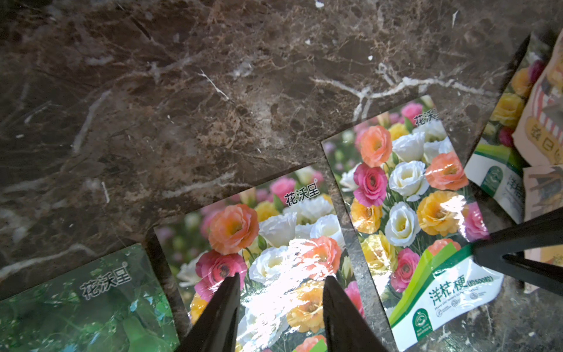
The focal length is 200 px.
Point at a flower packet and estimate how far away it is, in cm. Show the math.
Pixel: (396, 164)
Endpoints: (378, 115), (453, 317)
Apparent size = √((453 - 378)² + (317 - 115)²) = 215 px
Actual size ≈ 17.4 cm
Distance = focal length · actual size / apparent size = 200 · 17.4 / 215 = 16.2 cm
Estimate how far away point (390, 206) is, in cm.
15.8
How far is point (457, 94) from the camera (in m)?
0.180
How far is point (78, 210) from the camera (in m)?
0.118
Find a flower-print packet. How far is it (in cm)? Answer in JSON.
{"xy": [268, 233], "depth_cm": 13.9}
